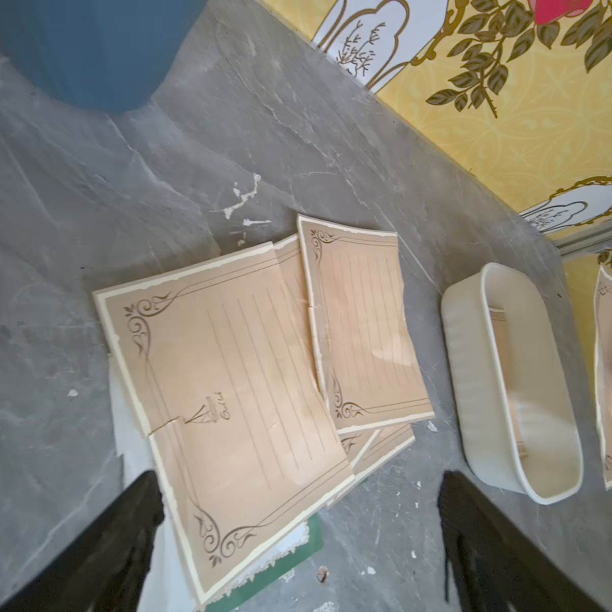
How much approach distance remains between the fingertips and the box at (487, 372)?
0.217 m
The green-edged sheet at (281, 557): lateral and vertical shift needed to align the TCP?
0.010 m to the left and 0.163 m down
Give me the side offset to the box at (487, 372), measured from the fingertips.
0.195 m to the right
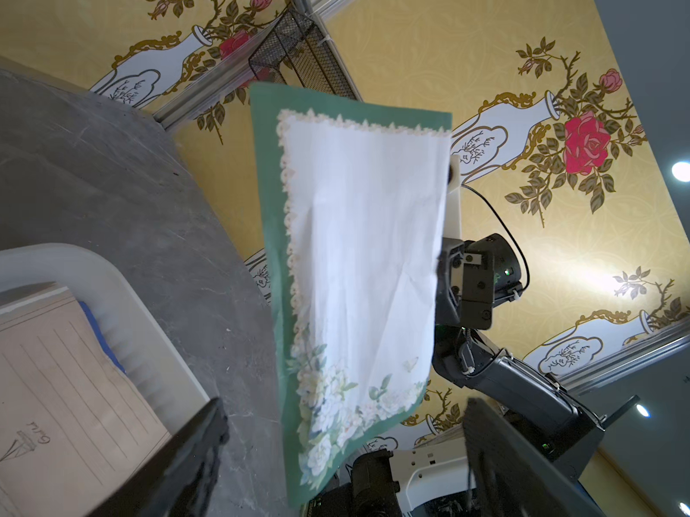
How much approach distance remains between the fingertips and the tan lined sheet at (29, 380)?
0.098 m
Give me the side offset to the tan lined sheet at (29, 380), measured from the fingertips.
0.248 m to the left
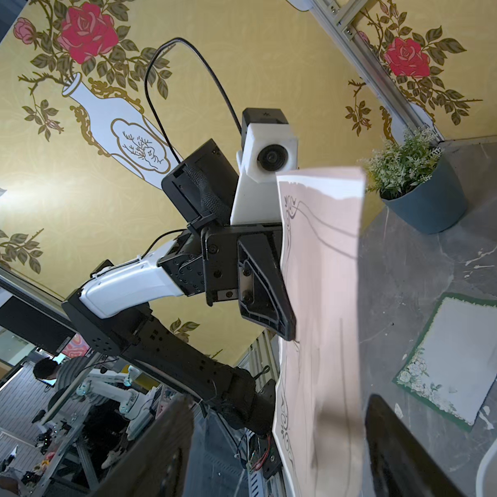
How much approach distance remains between the fingertips and the green-bordered sheet at (462, 357)?
0.224 m
Give me the side offset to the green-bordered sheet at (462, 357), measured from the fingertips.
0.261 m to the right
